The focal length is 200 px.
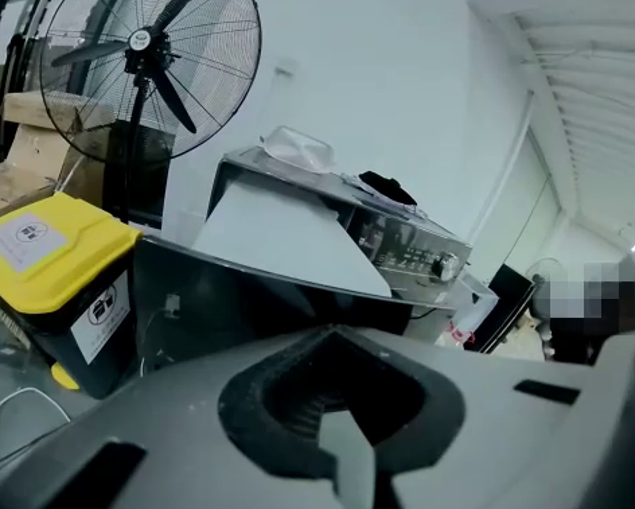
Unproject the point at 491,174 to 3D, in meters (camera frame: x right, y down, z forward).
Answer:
(1.513, -0.650, 1.312)

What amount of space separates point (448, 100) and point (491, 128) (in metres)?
0.569

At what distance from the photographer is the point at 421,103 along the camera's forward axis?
895 millimetres

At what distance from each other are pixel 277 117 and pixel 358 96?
17.00 inches

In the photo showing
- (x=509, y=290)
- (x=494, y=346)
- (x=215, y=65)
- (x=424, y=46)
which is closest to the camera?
(x=215, y=65)

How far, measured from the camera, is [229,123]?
2.562 feet

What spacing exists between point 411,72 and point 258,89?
84.5 cm

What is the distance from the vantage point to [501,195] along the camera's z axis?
157.8 cm

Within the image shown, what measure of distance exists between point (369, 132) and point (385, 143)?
122 mm

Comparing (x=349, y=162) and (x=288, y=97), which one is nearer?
(x=288, y=97)

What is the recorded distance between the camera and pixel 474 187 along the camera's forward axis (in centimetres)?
133.1

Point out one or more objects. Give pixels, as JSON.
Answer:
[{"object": "drawer", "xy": [285, 239]}]

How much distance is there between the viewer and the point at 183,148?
640 mm

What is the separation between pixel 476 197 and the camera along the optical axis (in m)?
1.389

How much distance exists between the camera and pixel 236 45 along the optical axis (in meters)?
0.464

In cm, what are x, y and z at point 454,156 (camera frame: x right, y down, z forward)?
(95.9, -66.2, 113.4)

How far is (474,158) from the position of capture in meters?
1.181

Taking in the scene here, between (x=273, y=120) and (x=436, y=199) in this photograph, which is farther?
(x=436, y=199)
